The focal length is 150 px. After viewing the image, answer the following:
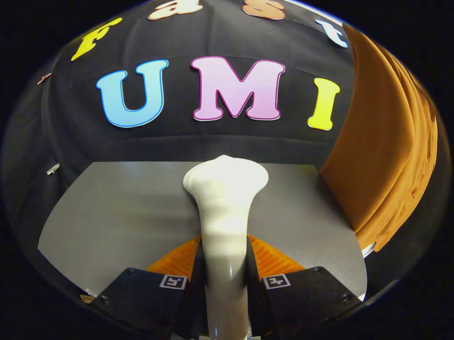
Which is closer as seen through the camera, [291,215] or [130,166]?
[291,215]

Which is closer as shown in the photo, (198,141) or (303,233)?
(303,233)

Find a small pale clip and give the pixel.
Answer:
(53, 169)

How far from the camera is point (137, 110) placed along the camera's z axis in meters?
0.505

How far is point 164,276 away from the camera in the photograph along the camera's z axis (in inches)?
2.33

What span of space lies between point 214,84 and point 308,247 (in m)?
0.606

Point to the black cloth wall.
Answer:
(76, 137)

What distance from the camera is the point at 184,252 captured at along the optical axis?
0.101 meters

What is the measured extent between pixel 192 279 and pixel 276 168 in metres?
0.244

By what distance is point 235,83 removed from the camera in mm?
495

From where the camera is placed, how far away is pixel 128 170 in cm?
26.2

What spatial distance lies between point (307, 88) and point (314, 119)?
0.581 ft

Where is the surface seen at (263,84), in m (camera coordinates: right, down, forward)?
(0.139, -0.385, 0.505)

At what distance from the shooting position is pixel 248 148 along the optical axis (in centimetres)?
68.5

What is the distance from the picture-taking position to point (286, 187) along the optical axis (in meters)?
0.230

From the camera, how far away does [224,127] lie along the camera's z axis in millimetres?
613

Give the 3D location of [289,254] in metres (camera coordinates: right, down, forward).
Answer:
(0.071, 0.108, 0.138)

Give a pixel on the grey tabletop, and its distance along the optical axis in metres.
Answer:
[123,221], 0.162 metres

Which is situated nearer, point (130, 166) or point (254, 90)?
point (130, 166)

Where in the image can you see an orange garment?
(380, 156)

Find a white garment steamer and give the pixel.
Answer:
[225, 207]

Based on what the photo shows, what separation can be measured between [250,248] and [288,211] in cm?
10.6
